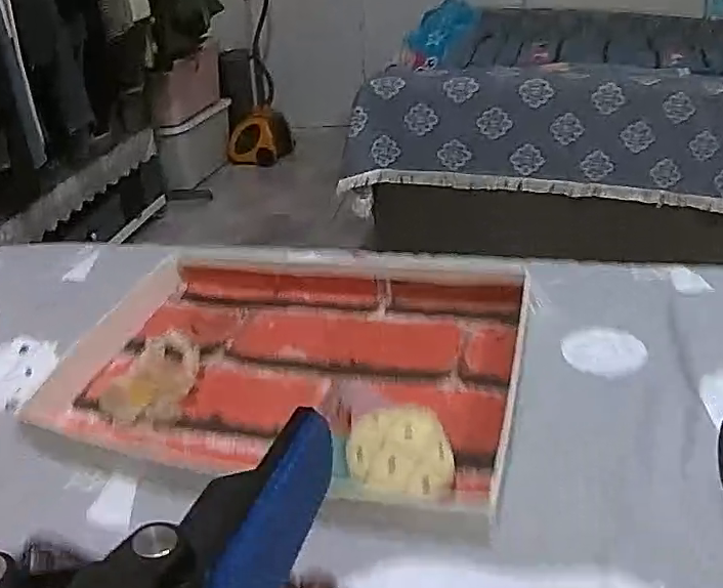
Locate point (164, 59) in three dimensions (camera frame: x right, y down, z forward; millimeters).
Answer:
(-864, -936, 2431)

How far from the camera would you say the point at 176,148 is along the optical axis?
2885 mm

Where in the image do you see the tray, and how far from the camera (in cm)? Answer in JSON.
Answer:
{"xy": [452, 402], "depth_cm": 41.1}

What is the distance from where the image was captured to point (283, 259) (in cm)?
55.5

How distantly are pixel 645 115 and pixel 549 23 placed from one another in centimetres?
181.3

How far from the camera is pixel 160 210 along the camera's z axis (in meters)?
2.836

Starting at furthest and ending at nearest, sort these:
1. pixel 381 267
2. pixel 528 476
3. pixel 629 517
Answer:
1. pixel 381 267
2. pixel 528 476
3. pixel 629 517

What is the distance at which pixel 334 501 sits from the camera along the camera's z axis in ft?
1.053

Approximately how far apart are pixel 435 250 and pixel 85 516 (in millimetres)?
1389

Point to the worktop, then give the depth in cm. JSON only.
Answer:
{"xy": [623, 587], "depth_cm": 26.6}

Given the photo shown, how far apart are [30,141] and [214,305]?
154.9 cm

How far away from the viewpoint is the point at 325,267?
54.2 centimetres

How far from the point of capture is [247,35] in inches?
138.39

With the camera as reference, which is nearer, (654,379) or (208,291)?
(654,379)

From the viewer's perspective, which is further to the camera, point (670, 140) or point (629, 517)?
point (670, 140)

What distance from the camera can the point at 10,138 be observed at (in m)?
1.672

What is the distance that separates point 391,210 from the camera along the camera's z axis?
64.48 inches

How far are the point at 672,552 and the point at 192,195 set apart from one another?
293.9cm

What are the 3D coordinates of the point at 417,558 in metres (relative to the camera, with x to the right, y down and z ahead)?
(0.023, 0.137, 0.308)
